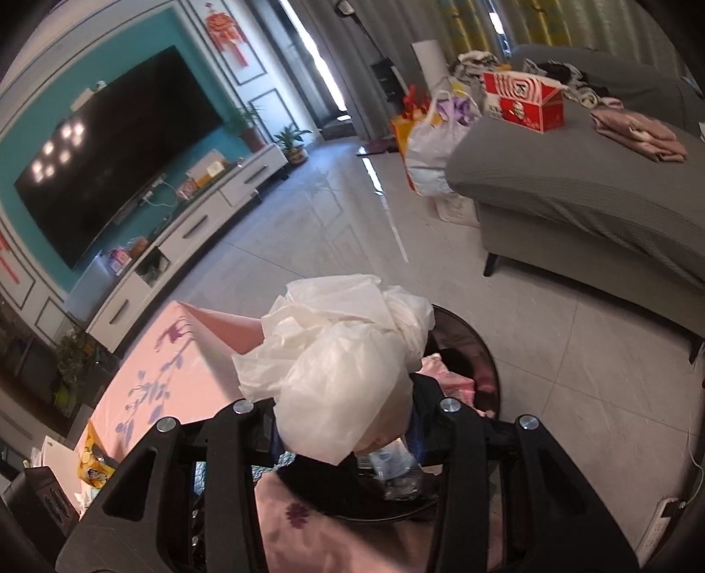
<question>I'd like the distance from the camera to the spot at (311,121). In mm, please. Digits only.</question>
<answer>2376</answer>
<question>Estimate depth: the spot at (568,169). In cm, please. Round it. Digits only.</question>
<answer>34</answer>
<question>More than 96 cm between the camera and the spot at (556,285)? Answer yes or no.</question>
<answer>No.</answer>
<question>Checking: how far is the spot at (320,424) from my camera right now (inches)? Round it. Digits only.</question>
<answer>3</answer>
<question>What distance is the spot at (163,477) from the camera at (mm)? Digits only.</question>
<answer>43</answer>
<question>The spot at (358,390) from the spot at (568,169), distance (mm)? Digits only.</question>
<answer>535</answer>
